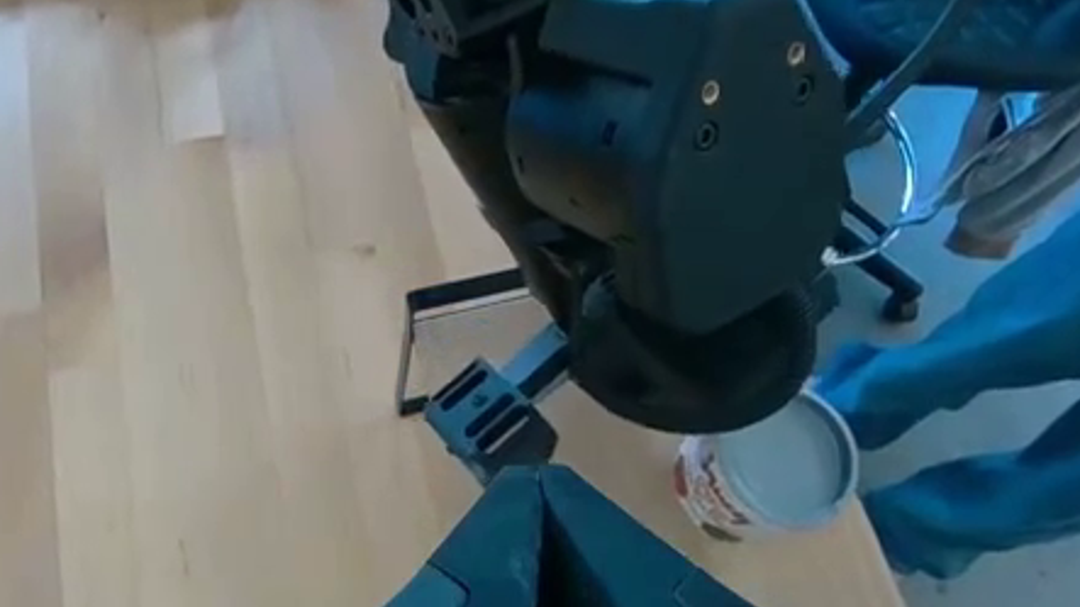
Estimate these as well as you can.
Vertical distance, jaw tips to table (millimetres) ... 416
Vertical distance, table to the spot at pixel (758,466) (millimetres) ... 199
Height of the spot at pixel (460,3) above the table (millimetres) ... 372
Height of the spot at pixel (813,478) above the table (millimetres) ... 200
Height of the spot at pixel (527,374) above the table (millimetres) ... 242
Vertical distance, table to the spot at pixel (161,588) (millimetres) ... 0
